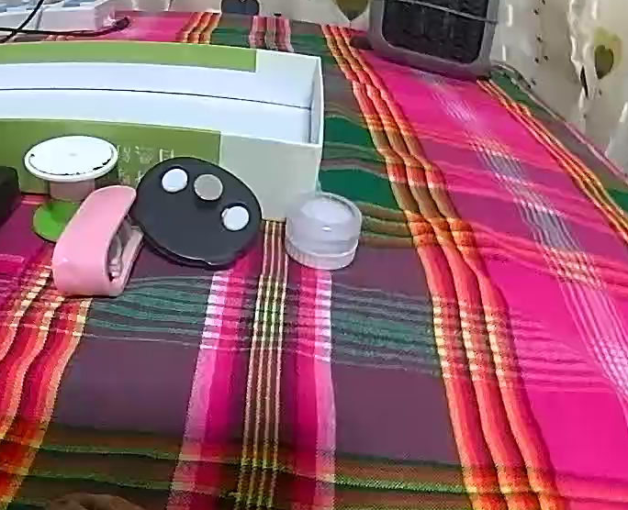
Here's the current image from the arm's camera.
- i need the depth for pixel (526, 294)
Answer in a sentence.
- From the viewpoint of this photo, pixel (526, 294) is 21.8 centimetres away.
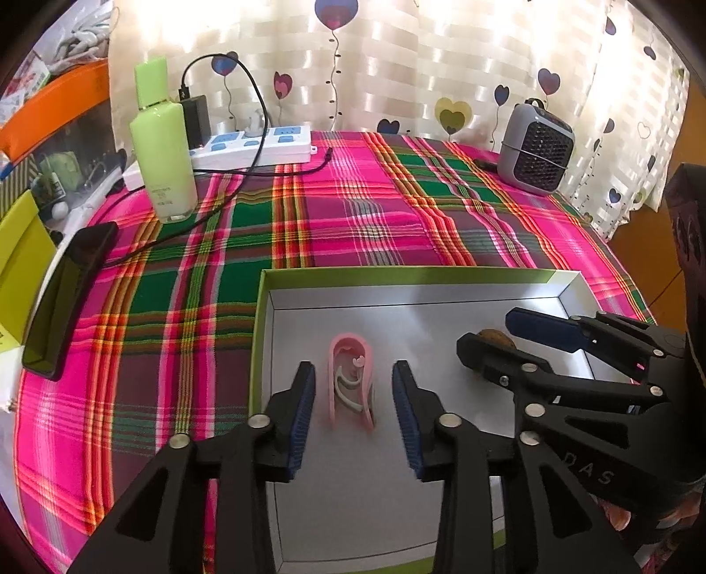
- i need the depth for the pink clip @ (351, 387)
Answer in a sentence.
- From the viewpoint of this photo, the pink clip @ (351, 387) is 12.3 centimetres away.
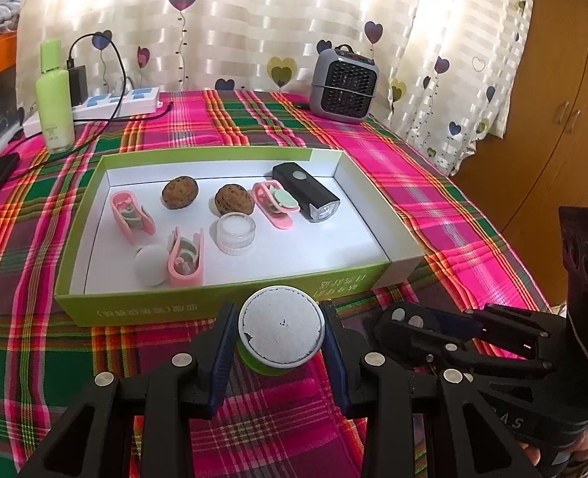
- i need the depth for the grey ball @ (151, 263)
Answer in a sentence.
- From the viewpoint of this photo, the grey ball @ (151, 263) is 14.1 centimetres away.
